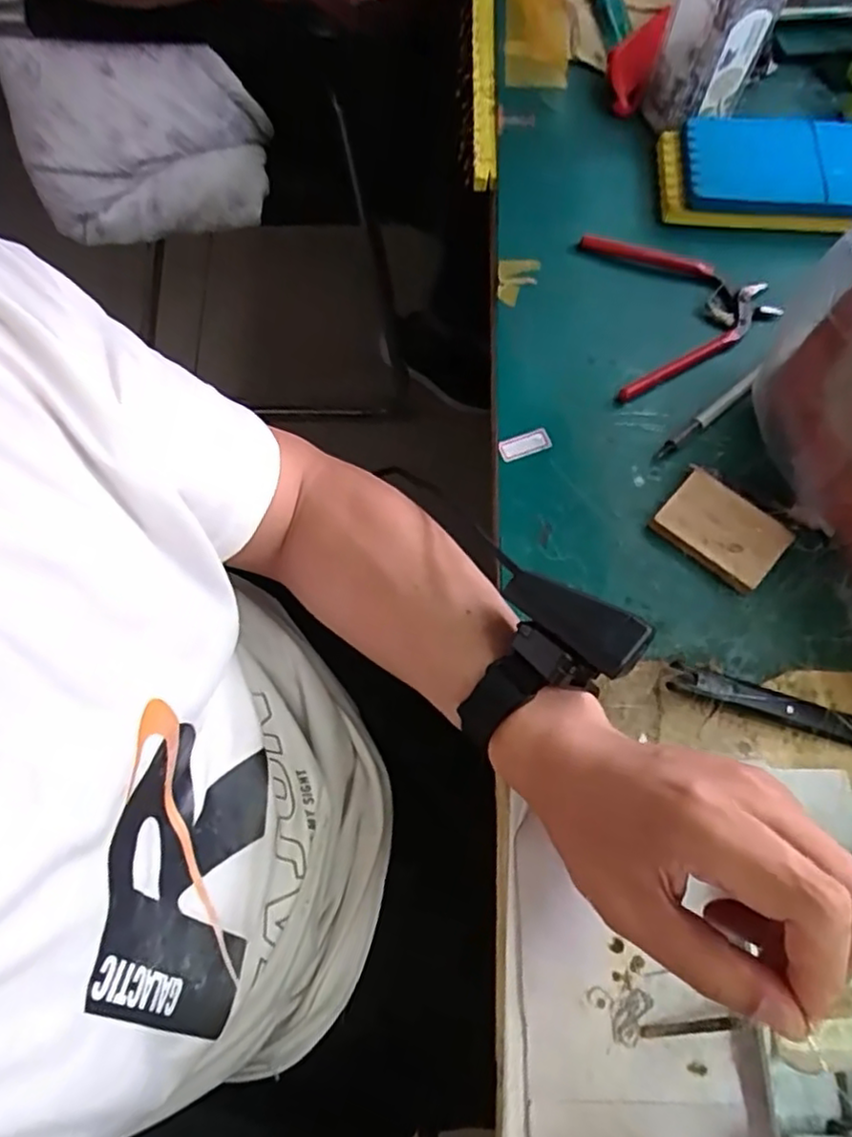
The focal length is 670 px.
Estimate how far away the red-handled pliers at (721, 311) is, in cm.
47.0
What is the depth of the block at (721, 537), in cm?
41.8
